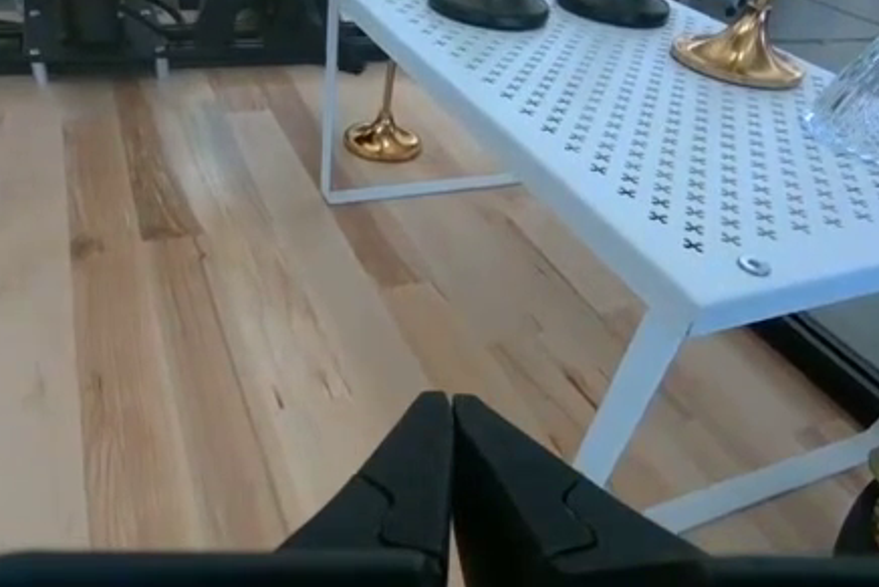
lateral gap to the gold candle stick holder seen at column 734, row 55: right: 16.0 centimetres
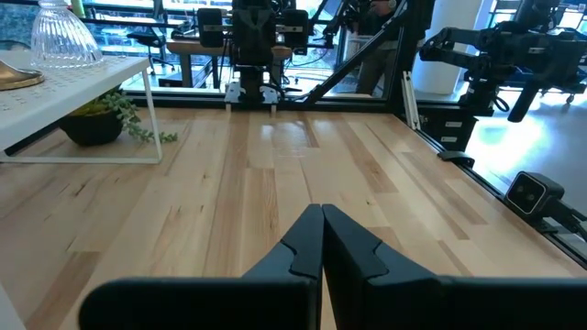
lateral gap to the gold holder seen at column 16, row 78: left: 24.3 centimetres
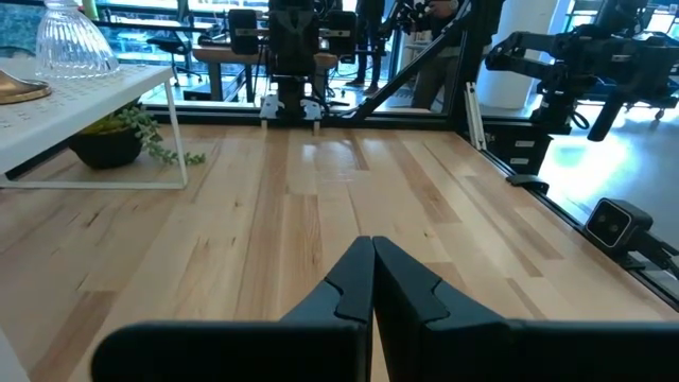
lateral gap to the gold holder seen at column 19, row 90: left: 24.1 centimetres
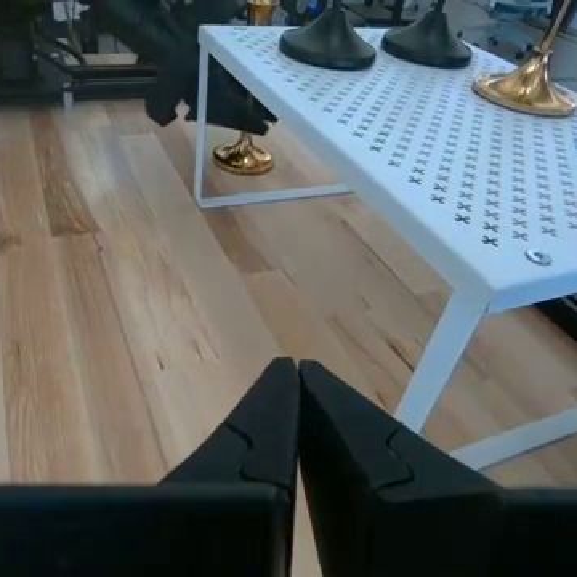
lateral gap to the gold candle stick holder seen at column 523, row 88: right: 16.1 centimetres
